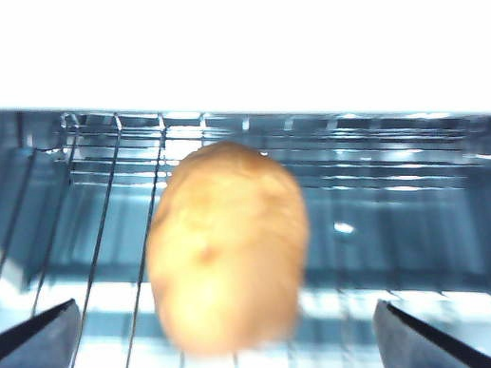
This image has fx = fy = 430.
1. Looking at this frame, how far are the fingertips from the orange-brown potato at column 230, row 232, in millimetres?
30
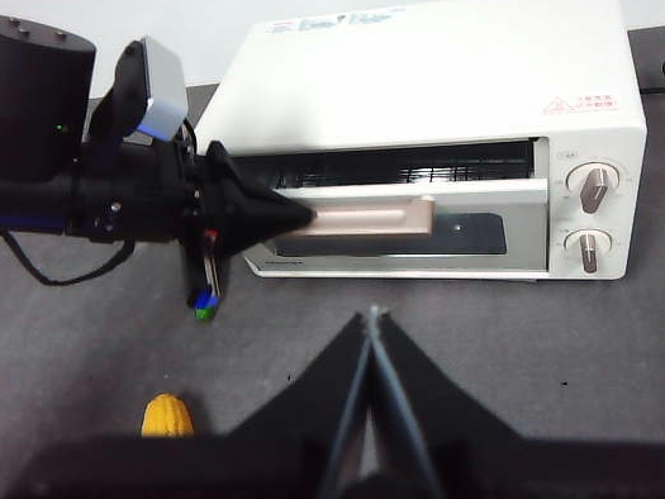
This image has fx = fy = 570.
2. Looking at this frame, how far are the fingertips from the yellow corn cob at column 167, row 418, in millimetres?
434
